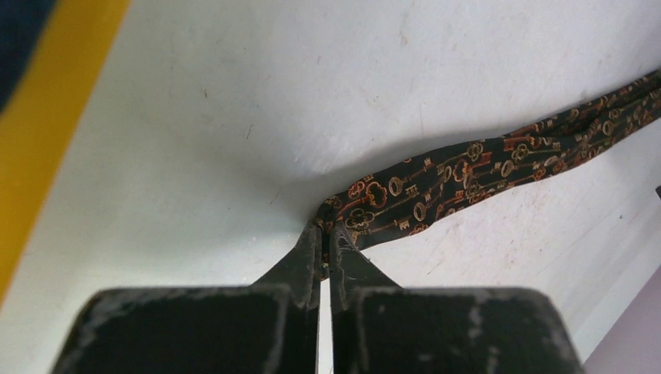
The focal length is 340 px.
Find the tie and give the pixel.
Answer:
(468, 167)

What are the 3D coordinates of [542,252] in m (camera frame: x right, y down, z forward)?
(0.193, 0.059, 0.307)

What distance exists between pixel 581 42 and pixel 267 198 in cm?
21.0

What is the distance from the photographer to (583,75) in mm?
218

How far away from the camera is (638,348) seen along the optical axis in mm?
629

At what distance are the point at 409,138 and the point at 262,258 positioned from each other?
0.089m

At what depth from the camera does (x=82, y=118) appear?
0.309 feet

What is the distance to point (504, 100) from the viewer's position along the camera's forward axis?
18.7 centimetres

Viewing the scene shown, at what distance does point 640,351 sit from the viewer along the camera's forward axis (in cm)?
62.6

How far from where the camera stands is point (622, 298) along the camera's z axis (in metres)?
0.570

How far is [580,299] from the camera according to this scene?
1.449 feet

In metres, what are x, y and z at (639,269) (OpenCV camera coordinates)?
(0.501, 0.133, 0.542)

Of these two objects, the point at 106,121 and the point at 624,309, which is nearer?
the point at 106,121

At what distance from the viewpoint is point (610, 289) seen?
501 millimetres

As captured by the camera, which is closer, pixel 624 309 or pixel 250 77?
pixel 250 77

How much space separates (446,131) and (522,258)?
7.17 inches

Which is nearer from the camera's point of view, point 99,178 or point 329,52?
point 99,178

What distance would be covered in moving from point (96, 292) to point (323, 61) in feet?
0.382
